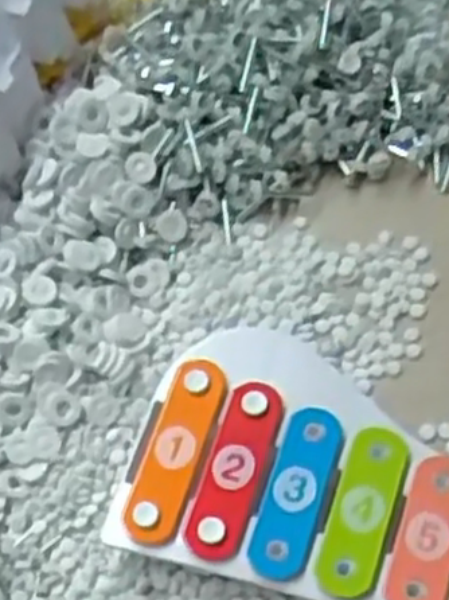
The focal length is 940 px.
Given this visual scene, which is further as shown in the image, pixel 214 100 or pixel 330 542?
pixel 214 100

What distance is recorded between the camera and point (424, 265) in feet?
1.57

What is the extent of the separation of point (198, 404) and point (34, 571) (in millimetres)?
107

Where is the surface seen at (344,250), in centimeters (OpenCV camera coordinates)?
(6.0, -2.4, 48.5)

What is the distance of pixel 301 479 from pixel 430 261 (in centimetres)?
14.7

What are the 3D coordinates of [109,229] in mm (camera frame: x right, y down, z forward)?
(-58, -35, 478)

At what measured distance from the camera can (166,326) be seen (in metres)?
0.48

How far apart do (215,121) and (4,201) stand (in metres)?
0.12

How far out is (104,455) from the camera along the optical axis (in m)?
0.44

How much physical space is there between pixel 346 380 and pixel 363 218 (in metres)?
0.09

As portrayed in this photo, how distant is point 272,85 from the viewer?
0.49 metres

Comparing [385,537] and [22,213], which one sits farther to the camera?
[22,213]

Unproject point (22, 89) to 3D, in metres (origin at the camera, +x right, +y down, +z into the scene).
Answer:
(-0.101, -0.104, 0.477)

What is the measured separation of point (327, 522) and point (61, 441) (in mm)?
132

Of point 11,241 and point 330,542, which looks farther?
point 11,241

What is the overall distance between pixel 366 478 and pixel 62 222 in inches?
7.74

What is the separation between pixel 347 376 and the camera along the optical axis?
0.45m

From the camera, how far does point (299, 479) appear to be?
391 millimetres

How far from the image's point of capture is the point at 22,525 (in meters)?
0.42

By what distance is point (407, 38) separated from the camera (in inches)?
20.90

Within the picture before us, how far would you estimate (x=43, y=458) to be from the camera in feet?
1.42
